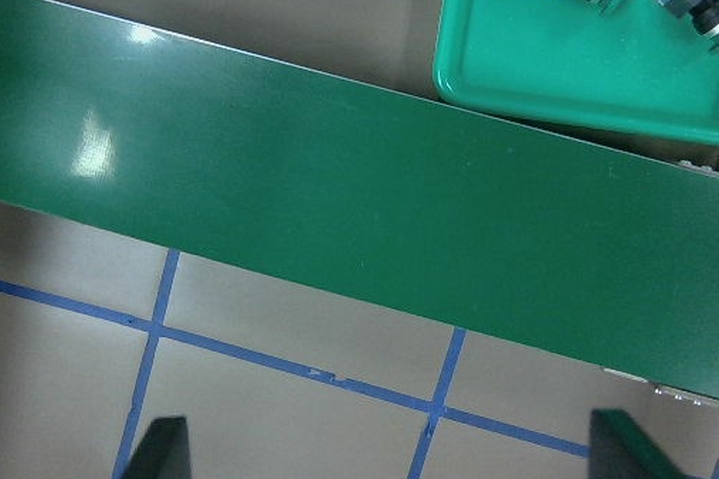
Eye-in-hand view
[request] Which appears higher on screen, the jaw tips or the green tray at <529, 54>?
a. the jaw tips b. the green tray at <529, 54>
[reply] b
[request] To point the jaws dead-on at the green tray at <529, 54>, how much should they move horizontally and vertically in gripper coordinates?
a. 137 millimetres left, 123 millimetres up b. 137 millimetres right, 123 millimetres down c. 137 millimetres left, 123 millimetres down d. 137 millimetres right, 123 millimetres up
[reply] d
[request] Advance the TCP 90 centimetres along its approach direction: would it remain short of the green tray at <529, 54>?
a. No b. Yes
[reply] a
